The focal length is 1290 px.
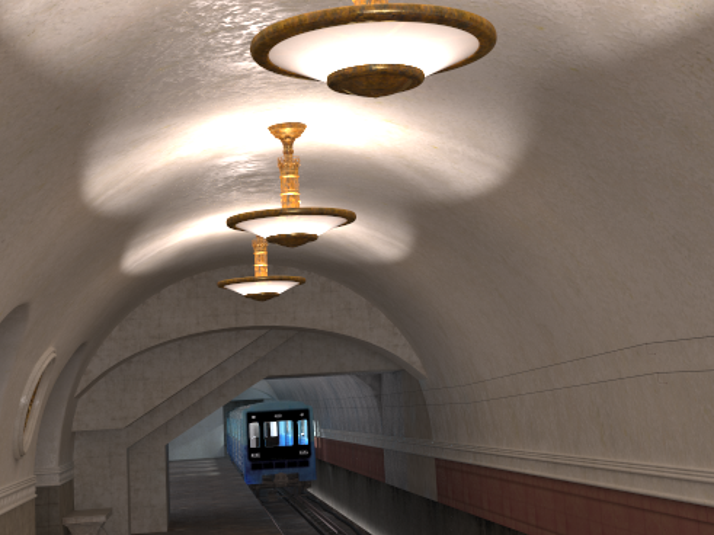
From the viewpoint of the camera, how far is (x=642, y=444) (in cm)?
1072

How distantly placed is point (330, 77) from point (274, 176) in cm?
715

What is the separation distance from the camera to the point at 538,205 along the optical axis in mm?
10107

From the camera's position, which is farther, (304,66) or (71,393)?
(71,393)

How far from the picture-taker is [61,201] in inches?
366

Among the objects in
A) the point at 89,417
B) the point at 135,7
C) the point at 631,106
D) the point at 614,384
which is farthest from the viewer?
the point at 89,417

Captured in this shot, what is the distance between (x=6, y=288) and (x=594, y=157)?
4.59 m

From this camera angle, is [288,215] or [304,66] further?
[288,215]

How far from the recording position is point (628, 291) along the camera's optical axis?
387 inches

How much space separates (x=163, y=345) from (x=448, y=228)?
849cm

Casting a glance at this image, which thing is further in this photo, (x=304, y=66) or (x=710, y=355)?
(x=710, y=355)

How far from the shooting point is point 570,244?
10288mm

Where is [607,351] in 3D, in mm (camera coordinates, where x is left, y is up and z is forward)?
(-2127, -706, 11008)

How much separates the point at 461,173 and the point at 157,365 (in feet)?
34.5

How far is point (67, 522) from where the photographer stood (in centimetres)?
1858

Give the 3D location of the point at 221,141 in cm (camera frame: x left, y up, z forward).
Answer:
(108, 100, 1024)

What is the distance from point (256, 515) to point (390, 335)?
18.7ft

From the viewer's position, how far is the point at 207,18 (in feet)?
22.5

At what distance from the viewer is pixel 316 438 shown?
135 ft

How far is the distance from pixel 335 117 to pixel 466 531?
10353mm

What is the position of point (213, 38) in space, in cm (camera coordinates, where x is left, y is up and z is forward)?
(82, 131, 729)

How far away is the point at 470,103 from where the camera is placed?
8700 mm

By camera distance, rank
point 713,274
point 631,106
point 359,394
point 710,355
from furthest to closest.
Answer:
point 359,394, point 710,355, point 713,274, point 631,106
